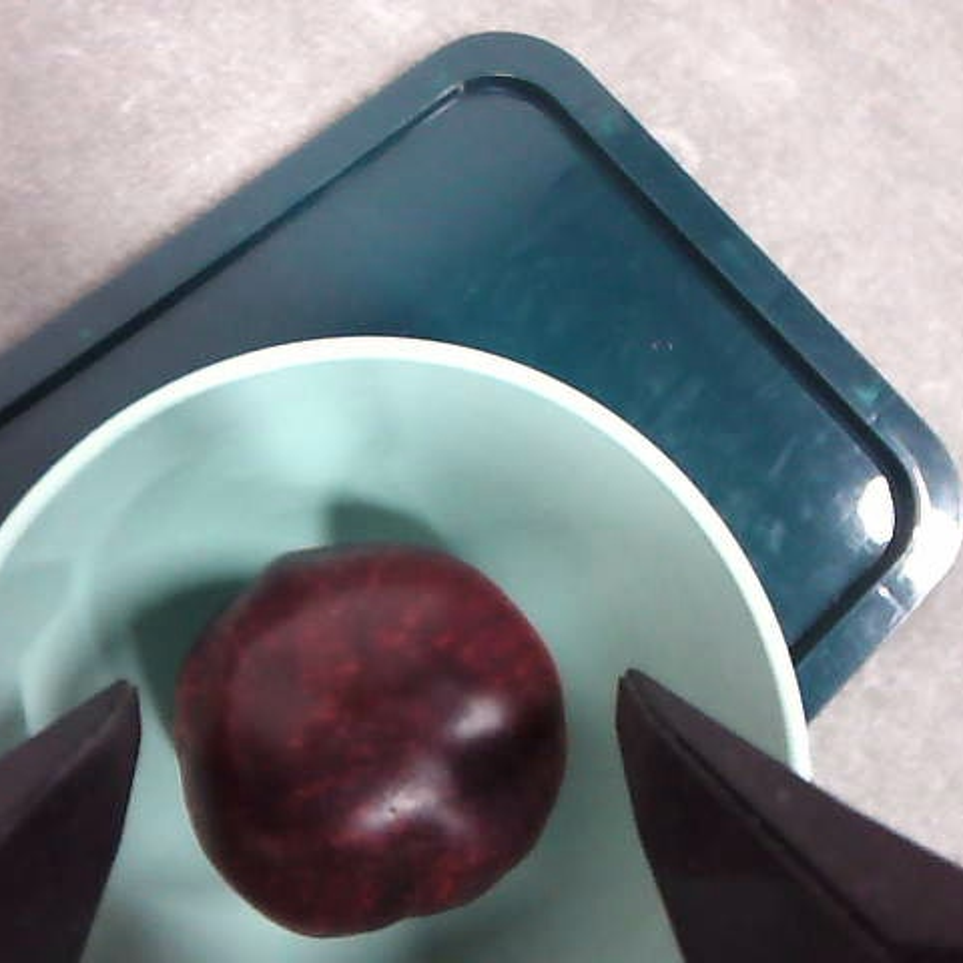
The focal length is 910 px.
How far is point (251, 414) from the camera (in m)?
0.142
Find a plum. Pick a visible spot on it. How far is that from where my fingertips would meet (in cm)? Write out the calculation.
Where the fingertips would meet: pixel (389, 702), depth ≈ 12.3 cm
Plum: pixel (372, 735), depth ≈ 11.9 cm
Ahead = object depth - fingertip depth = 11.9 - 12.3 = -0.4 cm
Right of the fingertips ≈ -0.2 cm
Down from the fingertips ≈ 0.3 cm
Straight-line distance = √(ahead² + right² + down²) = √((-0.4)² + (-0.2)² + 0.3²) = 0.5 cm
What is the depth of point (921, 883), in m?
0.073
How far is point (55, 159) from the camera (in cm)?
20.5
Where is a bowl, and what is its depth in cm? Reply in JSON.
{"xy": [671, 544], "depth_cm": 14.3}
